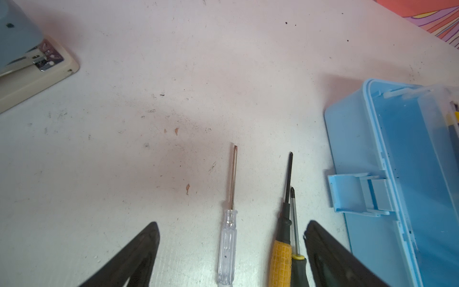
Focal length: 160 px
[INFO] the yellow-handled screwdriver near (281, 256) alignment move from the gripper's centerline: 58 millimeters to the right, 102 millimeters down
[INFO] the light-blue tool kit case near (400, 117) alignment move from the gripper's centerline: 288 millimeters to the right, 1 millimeter up
[INFO] the yellow-handled screwdriver near (281, 256) distance along gripper axis: 45 millimeters
